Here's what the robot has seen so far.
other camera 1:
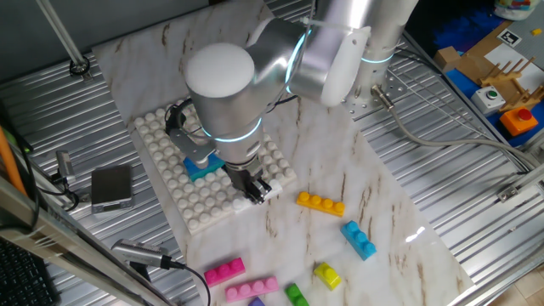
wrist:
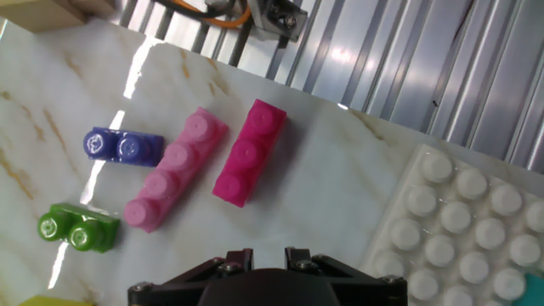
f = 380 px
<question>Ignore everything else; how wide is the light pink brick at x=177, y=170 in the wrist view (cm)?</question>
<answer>around 3.4 centimetres</answer>
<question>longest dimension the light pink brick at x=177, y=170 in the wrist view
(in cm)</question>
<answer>around 12.1 centimetres</answer>
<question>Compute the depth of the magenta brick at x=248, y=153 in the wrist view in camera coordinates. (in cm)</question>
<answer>around 32.2 centimetres</answer>
